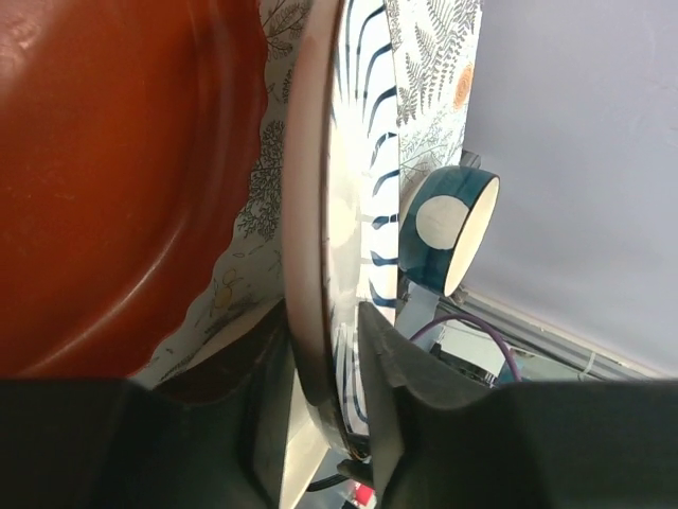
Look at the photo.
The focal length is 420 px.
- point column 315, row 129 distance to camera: 9 cm
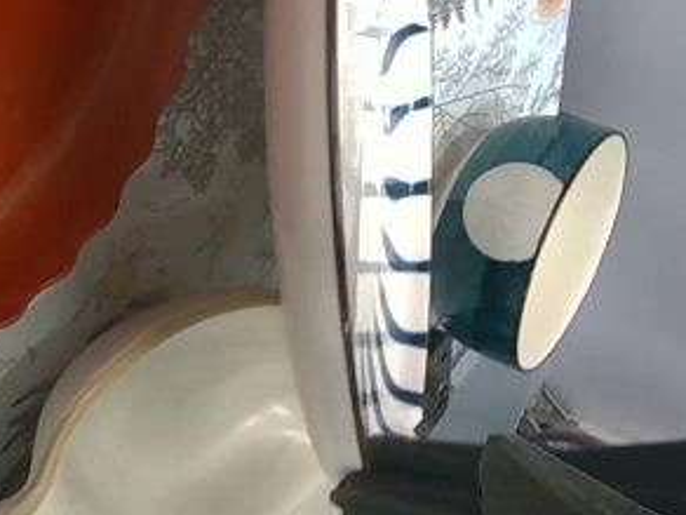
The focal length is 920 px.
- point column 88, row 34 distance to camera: 21 cm
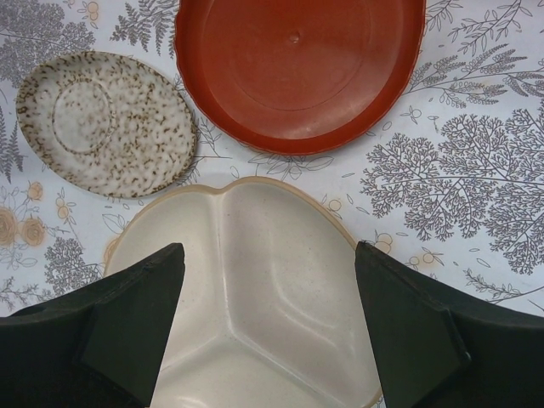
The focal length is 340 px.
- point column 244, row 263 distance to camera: 23 cm
